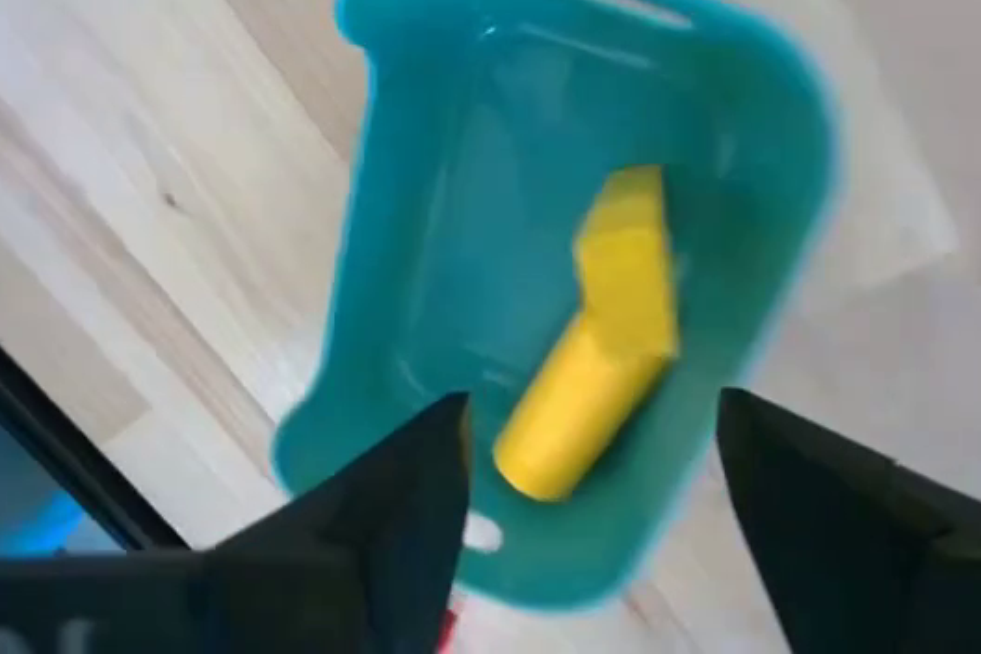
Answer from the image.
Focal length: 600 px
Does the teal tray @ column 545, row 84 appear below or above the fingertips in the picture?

above

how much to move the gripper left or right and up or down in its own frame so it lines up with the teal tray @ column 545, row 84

0.3 in to the left and 2.3 in up

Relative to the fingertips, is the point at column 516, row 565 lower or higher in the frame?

lower

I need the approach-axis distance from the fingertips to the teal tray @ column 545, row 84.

3.3 in

